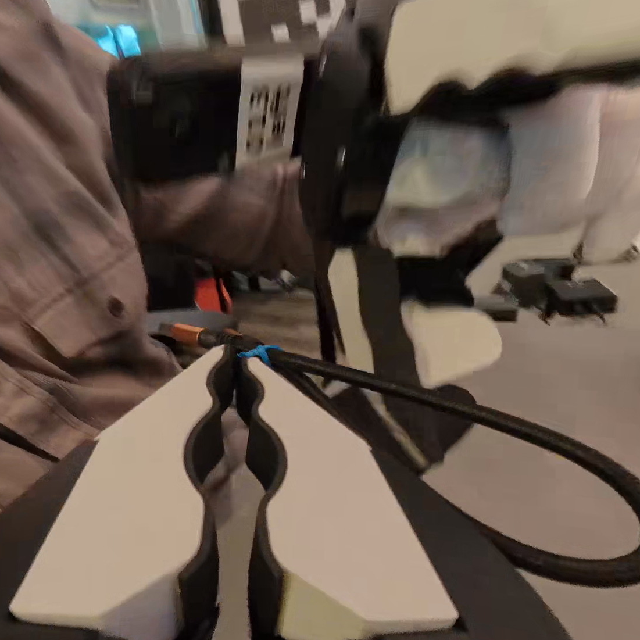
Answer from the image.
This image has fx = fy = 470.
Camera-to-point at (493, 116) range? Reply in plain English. Depth: 0.183m.
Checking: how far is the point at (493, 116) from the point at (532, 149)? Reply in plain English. Best guess: 0.017m.
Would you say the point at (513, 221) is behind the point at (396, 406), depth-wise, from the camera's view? Yes.
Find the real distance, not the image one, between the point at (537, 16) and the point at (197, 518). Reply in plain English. Around 0.112m.
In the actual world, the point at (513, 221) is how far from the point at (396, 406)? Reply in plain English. About 0.086m apart.
